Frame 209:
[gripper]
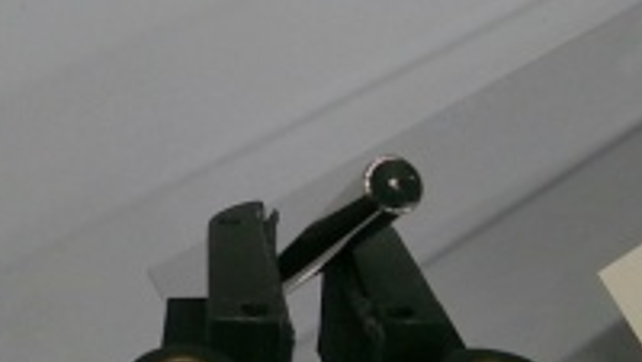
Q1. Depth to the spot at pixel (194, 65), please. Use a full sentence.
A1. Looking through the camera, the spot at pixel (194, 65) is about 24.5cm away.

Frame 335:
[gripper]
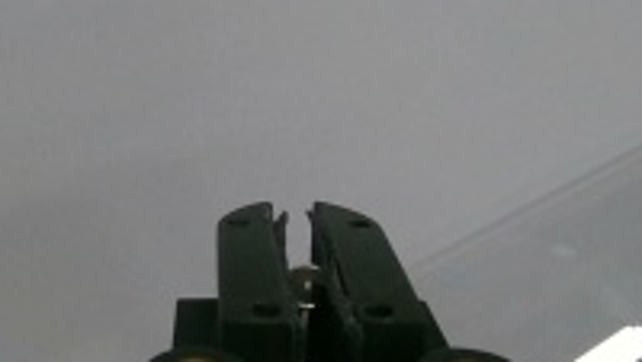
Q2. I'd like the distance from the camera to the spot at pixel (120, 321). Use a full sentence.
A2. The camera's distance to the spot at pixel (120, 321) comes out to 14.3cm.

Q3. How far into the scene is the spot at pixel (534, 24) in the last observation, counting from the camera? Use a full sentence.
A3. The estimated depth of the spot at pixel (534, 24) in the last observation from the camera is 20.5cm.

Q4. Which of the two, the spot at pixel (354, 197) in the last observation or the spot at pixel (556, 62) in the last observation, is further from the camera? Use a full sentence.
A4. Of the pair the spot at pixel (354, 197) in the last observation and the spot at pixel (556, 62) in the last observation, the one farther out is the spot at pixel (556, 62) in the last observation.

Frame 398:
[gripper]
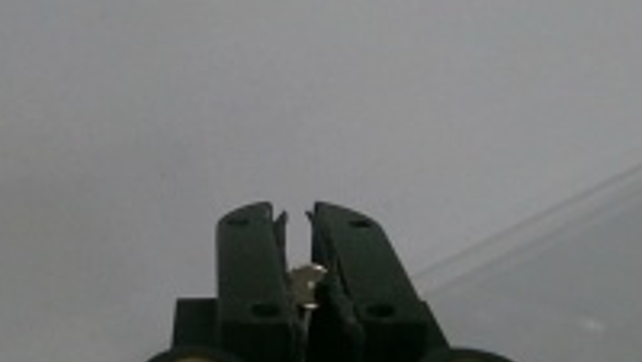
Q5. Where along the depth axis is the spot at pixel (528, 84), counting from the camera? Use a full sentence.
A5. In camera coordinates, the spot at pixel (528, 84) has a depth of 19.1cm.

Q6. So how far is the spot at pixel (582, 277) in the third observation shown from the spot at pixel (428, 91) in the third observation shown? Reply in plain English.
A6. Straight-line distance, the spot at pixel (582, 277) in the third observation shown to the spot at pixel (428, 91) in the third observation shown: 5.8cm.

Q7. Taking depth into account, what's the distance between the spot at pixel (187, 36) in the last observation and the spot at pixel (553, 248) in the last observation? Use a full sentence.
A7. The real-world distance between the spot at pixel (187, 36) in the last observation and the spot at pixel (553, 248) in the last observation is approximately 10.1cm.

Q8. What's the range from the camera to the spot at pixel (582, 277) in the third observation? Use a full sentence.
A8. From where the picture was taken, the spot at pixel (582, 277) in the third observation is about 17.3cm away.

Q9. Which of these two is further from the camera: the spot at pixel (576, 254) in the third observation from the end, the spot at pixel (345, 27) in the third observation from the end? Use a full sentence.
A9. Of the spot at pixel (576, 254) in the third observation from the end and the spot at pixel (345, 27) in the third observation from the end, the one with the larger depth is the spot at pixel (345, 27) in the third observation from the end.

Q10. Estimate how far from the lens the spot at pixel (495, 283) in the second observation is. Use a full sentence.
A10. Along the camera's viewing axis, the spot at pixel (495, 283) in the second observation is 16.6cm out.

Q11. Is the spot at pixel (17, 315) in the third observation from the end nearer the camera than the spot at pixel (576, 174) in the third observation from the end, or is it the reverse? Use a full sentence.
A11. Of the two, the spot at pixel (17, 315) in the third observation from the end and the spot at pixel (576, 174) in the third observation from the end, the one nearest the camera is the spot at pixel (17, 315) in the third observation from the end.

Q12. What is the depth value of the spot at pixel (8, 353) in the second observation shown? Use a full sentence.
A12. The range from the camera to the spot at pixel (8, 353) in the second observation shown is 13.4cm.

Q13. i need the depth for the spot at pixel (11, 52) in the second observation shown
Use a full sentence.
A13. The camera is separated from the spot at pixel (11, 52) in the second observation shown by 16.6cm.

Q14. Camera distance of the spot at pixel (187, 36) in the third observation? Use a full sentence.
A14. The camera's distance to the spot at pixel (187, 36) in the third observation comes out to 16.9cm.

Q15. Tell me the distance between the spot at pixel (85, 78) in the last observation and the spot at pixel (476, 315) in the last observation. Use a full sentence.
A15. Between the spot at pixel (85, 78) in the last observation and the spot at pixel (476, 315) in the last observation, the distance is 10.4cm.

